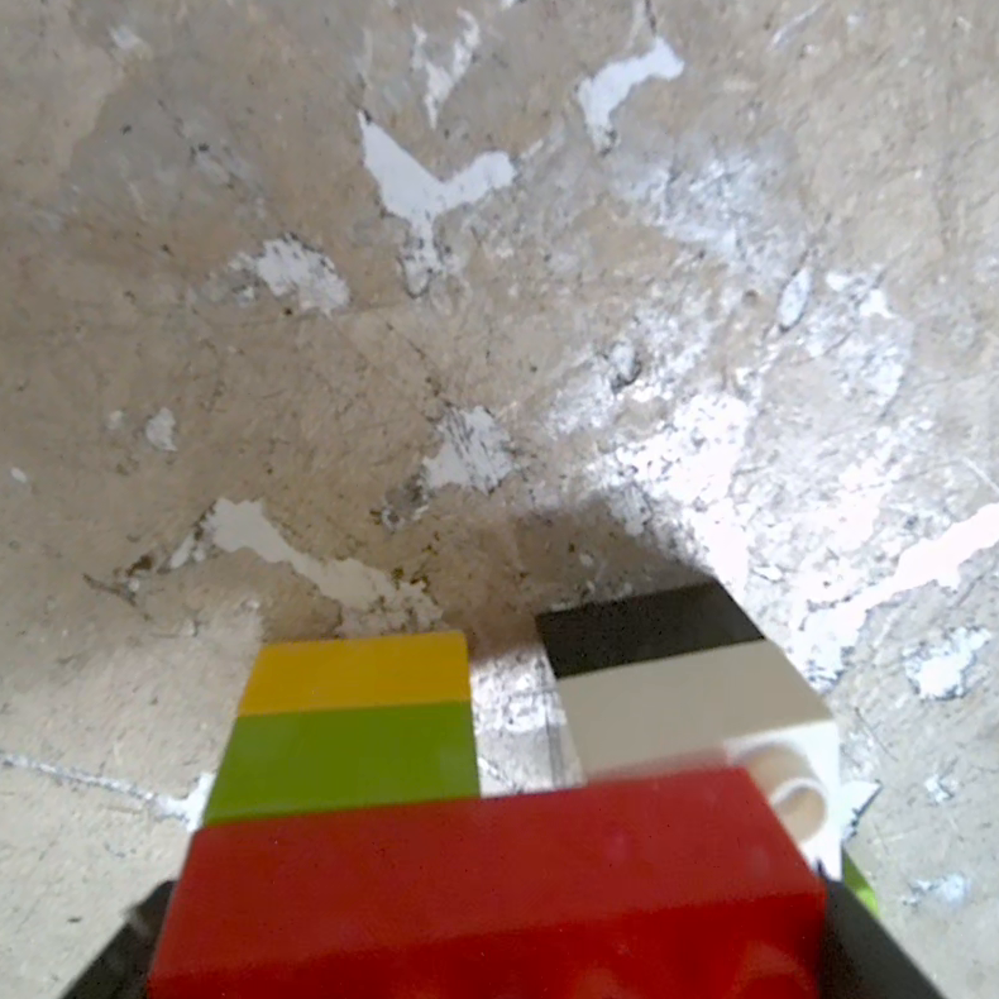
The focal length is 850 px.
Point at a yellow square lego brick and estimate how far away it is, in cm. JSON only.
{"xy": [339, 672], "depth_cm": 12.2}
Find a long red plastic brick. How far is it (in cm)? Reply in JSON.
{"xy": [474, 998], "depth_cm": 7.6}
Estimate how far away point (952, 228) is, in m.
0.130
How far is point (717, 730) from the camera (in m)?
0.107
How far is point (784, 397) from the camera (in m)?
0.133
